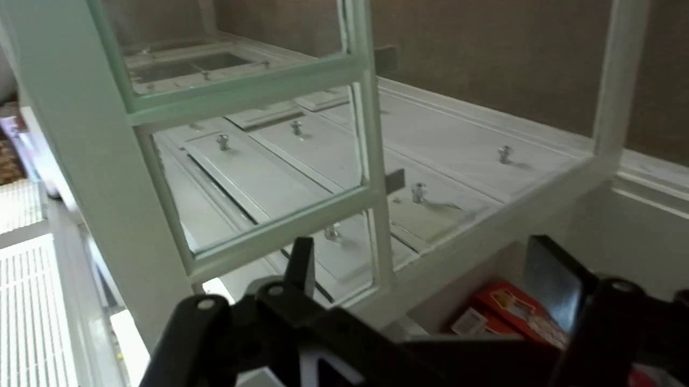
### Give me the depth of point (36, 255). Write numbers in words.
eight hundred fifty-three millimetres

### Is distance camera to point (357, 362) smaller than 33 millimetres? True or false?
false

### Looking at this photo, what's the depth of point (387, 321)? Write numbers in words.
five hundred eight millimetres

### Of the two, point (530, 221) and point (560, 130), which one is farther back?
point (560, 130)

